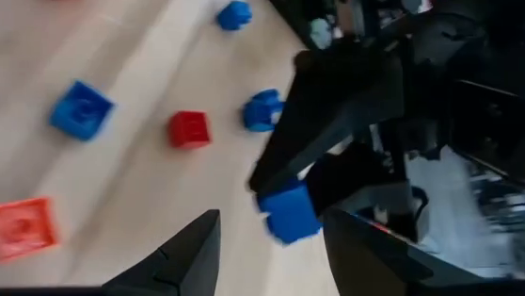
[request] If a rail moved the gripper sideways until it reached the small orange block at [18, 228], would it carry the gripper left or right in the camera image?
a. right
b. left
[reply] b
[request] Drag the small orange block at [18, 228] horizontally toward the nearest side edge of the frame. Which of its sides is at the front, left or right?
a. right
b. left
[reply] b
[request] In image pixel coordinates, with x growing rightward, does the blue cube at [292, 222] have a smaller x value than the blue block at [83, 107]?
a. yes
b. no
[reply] b
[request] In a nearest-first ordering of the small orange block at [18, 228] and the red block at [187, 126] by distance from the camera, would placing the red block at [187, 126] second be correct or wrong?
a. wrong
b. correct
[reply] b
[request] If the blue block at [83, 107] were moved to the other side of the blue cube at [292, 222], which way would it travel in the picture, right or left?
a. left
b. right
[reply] b
